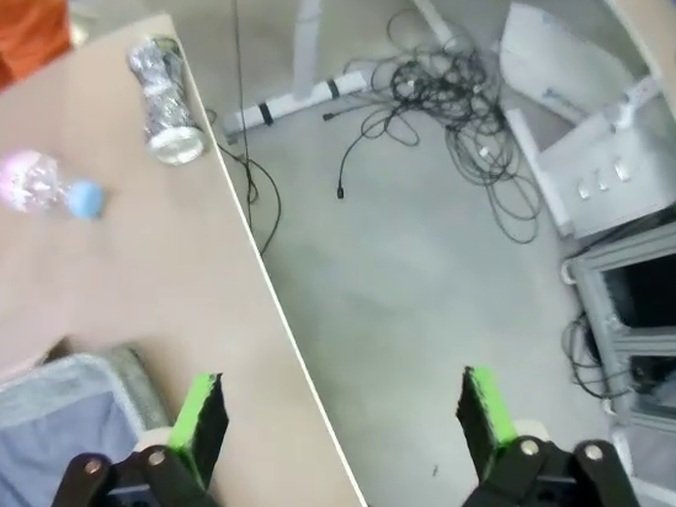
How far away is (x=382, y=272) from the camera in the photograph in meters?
1.279

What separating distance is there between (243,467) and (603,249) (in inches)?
44.74

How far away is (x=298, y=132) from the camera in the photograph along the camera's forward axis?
4.330 feet

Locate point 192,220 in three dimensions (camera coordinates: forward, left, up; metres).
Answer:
(0.375, 0.127, 0.029)

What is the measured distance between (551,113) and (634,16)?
78.8 centimetres

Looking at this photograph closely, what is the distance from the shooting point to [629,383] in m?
1.134

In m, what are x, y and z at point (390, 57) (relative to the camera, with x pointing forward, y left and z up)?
(1.403, -0.181, 0.667)

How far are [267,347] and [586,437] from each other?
4.577 feet

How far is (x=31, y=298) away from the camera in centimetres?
34.7

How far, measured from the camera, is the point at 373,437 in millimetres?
1195

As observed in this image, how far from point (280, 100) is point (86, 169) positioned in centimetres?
101.2

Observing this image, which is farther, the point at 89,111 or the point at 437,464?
the point at 437,464

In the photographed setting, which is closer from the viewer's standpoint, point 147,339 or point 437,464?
point 147,339

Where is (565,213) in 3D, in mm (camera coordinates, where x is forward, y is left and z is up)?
(1352, -763, 134)

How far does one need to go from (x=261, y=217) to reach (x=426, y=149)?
1.825 feet

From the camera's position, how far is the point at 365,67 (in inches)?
54.50

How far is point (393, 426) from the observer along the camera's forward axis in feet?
3.962

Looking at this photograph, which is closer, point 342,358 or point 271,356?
point 271,356

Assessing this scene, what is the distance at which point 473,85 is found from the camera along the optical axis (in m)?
1.422

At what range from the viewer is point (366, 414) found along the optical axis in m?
1.205

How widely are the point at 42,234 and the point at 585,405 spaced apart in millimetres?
1552
